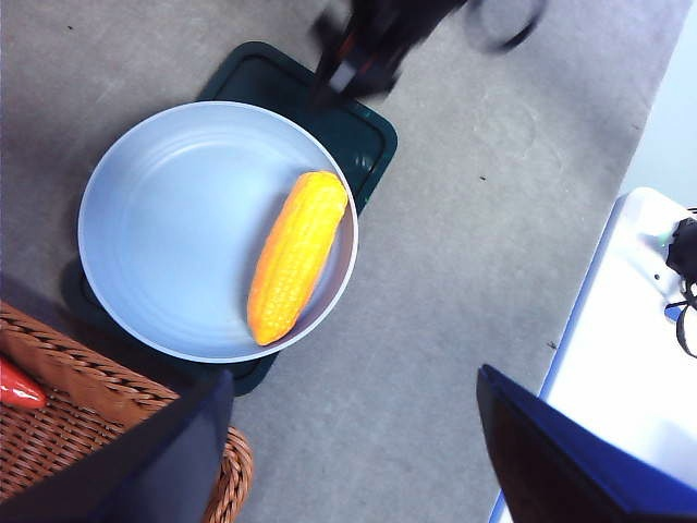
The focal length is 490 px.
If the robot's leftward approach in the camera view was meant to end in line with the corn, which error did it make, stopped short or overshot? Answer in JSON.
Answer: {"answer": "stopped short"}
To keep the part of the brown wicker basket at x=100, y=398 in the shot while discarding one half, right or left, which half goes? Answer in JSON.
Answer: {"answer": "right"}
